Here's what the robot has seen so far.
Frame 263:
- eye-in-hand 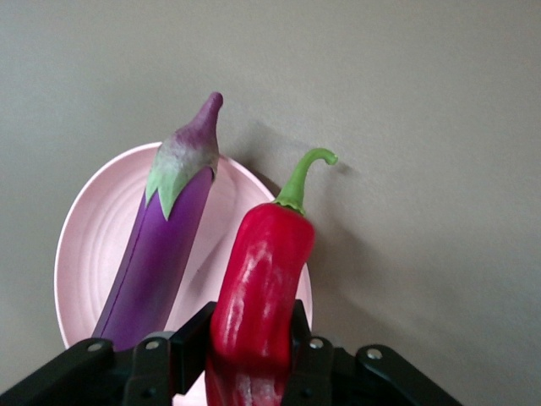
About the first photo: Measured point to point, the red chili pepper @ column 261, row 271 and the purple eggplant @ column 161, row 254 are 79 mm apart.
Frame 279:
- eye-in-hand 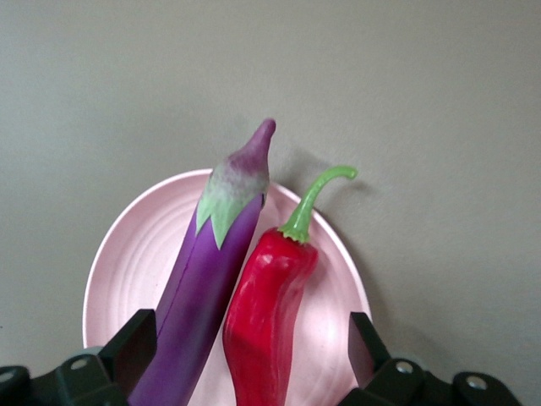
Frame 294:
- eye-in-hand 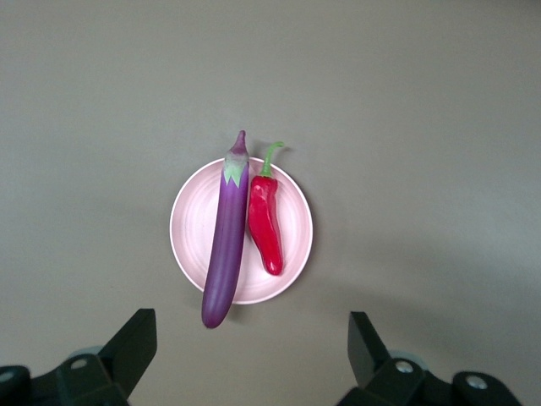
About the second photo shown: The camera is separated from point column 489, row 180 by 181 mm.
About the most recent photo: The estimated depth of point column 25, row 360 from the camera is 532 mm.
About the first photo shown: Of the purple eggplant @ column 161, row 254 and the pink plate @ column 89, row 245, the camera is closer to the purple eggplant.
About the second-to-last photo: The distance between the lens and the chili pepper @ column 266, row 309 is 168 mm.
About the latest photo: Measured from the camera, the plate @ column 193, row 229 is 468 mm away.
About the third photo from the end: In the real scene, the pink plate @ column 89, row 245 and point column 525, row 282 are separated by 286 mm, point to point.
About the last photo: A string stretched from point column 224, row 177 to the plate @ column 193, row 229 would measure 107 mm.
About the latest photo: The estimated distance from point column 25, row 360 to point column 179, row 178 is 400 mm.
